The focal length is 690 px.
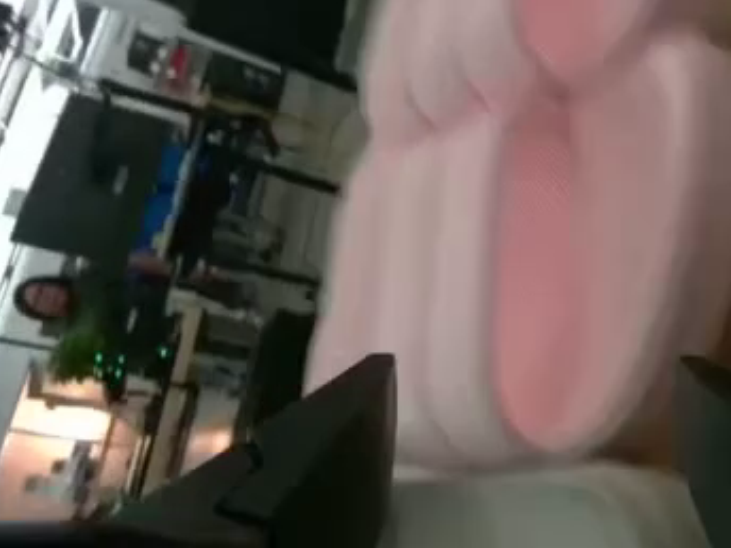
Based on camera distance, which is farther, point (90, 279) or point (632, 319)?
point (90, 279)

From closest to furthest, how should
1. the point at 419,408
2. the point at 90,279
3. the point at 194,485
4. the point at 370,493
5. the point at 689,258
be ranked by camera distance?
the point at 194,485, the point at 370,493, the point at 689,258, the point at 419,408, the point at 90,279

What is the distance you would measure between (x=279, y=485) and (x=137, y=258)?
2968 millimetres

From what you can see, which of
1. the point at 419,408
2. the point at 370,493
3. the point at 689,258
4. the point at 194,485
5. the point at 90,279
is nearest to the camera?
the point at 194,485

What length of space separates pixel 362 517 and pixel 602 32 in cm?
13.8

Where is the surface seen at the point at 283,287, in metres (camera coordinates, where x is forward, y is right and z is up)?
(3.217, -0.353, -0.062)

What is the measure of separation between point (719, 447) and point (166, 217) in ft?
9.76

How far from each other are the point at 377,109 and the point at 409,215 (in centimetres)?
5.4

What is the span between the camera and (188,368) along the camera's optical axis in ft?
9.02

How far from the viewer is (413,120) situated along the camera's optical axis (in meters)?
0.22

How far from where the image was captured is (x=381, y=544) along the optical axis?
207 millimetres

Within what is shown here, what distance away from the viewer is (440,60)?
8.24 inches

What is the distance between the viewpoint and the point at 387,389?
0.10 meters

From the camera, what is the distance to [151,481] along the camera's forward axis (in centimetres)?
263.5

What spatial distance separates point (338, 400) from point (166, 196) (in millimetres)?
2984

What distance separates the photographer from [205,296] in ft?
9.93

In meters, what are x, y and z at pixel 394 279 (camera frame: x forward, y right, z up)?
(0.196, 0.009, -0.001)

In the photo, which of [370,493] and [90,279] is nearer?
[370,493]

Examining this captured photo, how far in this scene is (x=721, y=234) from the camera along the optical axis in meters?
0.12

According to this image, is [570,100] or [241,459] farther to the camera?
[570,100]

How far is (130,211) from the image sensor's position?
2912mm

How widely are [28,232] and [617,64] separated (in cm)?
297.6

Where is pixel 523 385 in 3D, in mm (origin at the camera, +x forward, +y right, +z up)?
(149, 35, -25)
